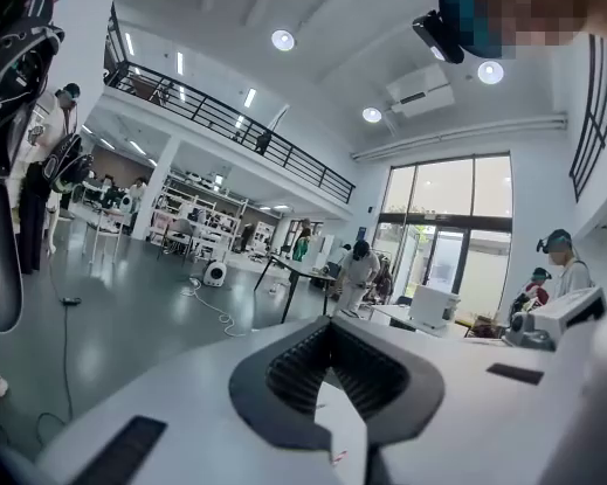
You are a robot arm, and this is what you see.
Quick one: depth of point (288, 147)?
504.1 cm
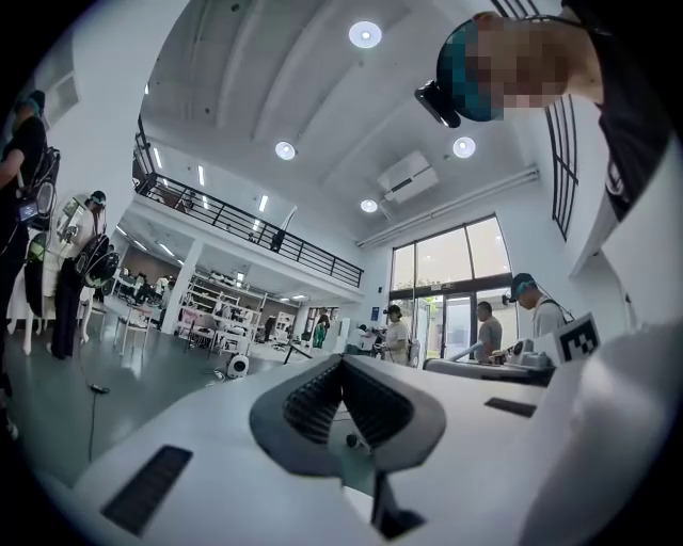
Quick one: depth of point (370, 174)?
468.5 cm
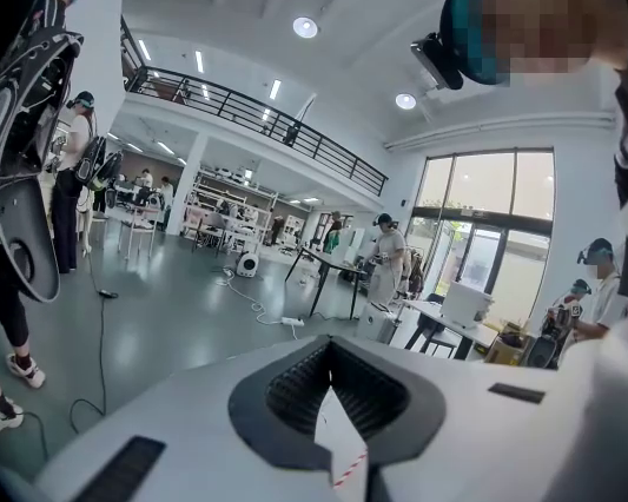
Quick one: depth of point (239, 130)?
351.3 cm
